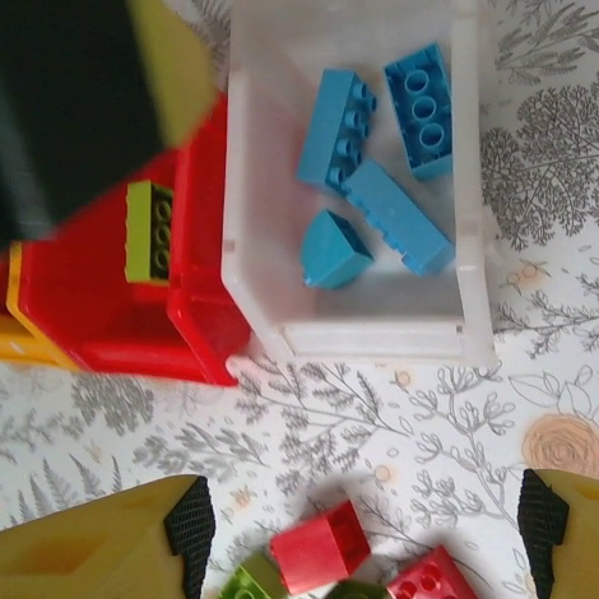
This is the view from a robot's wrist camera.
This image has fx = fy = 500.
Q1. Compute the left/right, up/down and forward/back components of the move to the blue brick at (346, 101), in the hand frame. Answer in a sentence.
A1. Go 0.7 centimeters to the left, 5.8 centimeters up and 22.0 centimeters forward.

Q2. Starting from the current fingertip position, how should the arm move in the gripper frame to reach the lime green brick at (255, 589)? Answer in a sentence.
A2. It needs 6.0 centimeters to the left, 19.6 centimeters down and 11.9 centimeters forward.

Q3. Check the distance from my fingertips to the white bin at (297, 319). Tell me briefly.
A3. It measures 18.4 centimeters.

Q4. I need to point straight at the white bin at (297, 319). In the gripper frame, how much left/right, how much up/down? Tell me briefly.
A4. Shift 3.4 centimeters to the left and 5.0 centimeters down.

